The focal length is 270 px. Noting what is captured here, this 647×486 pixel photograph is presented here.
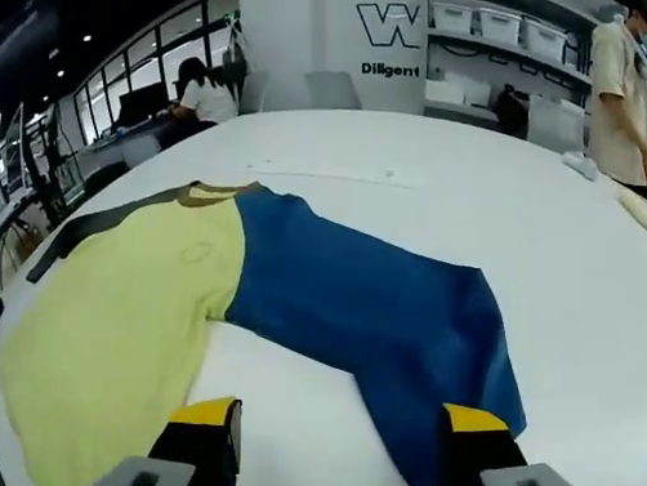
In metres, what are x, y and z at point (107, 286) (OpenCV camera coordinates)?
(-0.235, 0.037, 0.224)

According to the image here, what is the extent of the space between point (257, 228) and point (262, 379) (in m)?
0.160

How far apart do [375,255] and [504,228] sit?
0.167 meters

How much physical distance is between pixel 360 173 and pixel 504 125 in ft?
5.716

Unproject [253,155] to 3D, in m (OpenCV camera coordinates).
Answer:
(-0.136, -0.174, 0.501)

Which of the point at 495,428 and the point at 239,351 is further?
the point at 239,351

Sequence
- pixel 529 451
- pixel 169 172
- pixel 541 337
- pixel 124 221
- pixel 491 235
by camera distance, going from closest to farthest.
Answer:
pixel 529 451
pixel 541 337
pixel 491 235
pixel 124 221
pixel 169 172

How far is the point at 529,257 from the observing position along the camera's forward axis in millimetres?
220

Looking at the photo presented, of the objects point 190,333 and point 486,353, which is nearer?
point 486,353

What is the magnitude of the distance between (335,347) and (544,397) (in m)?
0.149

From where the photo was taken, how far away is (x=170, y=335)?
0.565 feet

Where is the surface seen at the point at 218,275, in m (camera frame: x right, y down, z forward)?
(-0.090, 0.026, 0.220)

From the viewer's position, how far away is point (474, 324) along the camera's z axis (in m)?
0.150

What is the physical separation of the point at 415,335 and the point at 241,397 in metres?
0.115

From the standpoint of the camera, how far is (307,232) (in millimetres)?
260

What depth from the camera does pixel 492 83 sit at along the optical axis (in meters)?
1.739

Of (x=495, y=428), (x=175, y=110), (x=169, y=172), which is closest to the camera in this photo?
(x=495, y=428)

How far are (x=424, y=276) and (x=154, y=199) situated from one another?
16.25 inches

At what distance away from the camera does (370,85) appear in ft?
7.176

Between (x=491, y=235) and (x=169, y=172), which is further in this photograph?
(x=169, y=172)

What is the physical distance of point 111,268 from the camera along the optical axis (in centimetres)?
24.9

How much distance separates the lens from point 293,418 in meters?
0.126

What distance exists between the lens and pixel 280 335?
0.172 m
